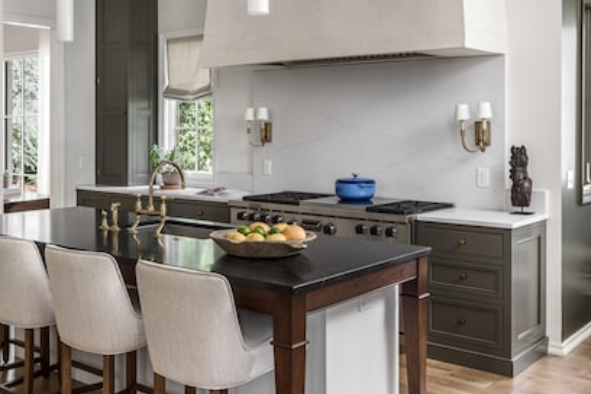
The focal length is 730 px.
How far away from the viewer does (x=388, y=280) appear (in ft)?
9.76

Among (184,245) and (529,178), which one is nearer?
(184,245)

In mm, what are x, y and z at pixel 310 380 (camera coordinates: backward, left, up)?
(-2927, -57, -718)

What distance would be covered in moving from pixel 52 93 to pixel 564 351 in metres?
4.58

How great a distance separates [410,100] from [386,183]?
0.60m

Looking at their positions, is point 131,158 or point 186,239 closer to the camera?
point 186,239

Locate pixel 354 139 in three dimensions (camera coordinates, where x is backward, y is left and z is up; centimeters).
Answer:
(-523, -42, 41)

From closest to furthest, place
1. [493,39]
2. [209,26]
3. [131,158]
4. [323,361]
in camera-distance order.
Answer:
[323,361] → [493,39] → [209,26] → [131,158]

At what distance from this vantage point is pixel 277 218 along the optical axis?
4884 millimetres

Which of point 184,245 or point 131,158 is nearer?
point 184,245

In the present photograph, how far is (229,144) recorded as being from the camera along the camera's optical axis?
600 centimetres

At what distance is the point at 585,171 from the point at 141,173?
3565 millimetres

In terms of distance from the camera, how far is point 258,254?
2.86 m

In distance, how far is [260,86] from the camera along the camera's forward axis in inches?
225

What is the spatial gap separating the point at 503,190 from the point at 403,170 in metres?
0.69

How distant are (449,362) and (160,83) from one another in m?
3.54

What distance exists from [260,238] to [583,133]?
2822 mm

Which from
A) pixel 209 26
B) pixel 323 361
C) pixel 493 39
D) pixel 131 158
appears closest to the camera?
pixel 323 361

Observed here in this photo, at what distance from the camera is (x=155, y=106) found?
21.2 feet

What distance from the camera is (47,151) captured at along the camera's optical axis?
24.3 ft

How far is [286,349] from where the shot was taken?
8.13 ft

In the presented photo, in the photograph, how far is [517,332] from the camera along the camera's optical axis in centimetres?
426

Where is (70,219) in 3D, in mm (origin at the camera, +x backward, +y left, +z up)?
(-4045, 1270, -128)
